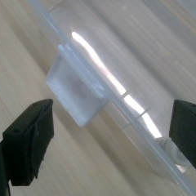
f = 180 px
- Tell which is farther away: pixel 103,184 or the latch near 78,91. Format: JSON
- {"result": "pixel 103,184"}
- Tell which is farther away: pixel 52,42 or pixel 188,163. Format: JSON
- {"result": "pixel 52,42"}
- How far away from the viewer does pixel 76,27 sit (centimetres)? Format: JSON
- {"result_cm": 27.2}
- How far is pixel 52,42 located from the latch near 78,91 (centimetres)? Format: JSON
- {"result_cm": 12.4}
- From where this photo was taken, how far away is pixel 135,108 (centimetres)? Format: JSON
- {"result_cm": 24.5}
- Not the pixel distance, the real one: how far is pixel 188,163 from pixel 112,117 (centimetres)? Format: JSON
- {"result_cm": 10.4}
